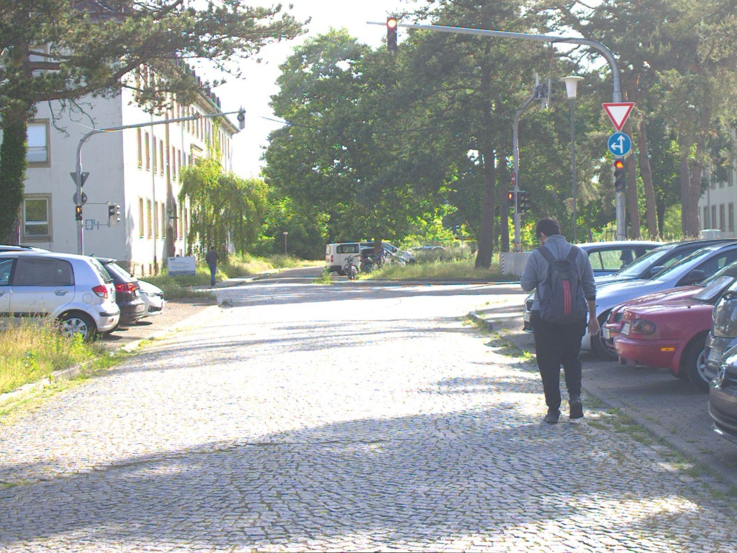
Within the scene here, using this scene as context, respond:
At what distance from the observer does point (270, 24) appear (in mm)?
44390

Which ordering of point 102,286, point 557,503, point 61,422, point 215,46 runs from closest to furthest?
point 557,503, point 61,422, point 102,286, point 215,46

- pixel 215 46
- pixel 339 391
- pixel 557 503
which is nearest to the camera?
pixel 557 503

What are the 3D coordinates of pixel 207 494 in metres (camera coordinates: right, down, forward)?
(-0.96, 1.30, 9.46)

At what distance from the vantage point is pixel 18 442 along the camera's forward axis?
42.0 feet

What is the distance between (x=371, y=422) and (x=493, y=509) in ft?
14.5

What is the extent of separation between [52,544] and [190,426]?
5.26 meters

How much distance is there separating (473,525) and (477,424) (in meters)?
4.93

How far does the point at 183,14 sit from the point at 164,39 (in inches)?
49.2

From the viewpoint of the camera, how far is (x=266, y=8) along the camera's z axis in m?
43.5

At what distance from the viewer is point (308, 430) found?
12.8 meters

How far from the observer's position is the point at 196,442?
12.2 meters

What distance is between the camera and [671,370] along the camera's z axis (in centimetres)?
1566

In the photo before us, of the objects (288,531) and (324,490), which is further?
(324,490)

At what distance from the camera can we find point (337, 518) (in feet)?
28.4

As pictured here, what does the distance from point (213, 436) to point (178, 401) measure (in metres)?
3.03

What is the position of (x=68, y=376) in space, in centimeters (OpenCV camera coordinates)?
(-364, 121, 1913)

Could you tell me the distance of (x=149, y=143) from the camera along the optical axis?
77.4 meters

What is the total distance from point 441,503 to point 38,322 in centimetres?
1646

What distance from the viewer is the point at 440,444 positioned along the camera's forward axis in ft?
39.2

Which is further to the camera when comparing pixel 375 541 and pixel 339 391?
pixel 339 391

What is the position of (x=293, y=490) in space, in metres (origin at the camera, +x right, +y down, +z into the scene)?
(-0.46, 1.30, 9.69)

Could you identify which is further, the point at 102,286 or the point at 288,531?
the point at 102,286
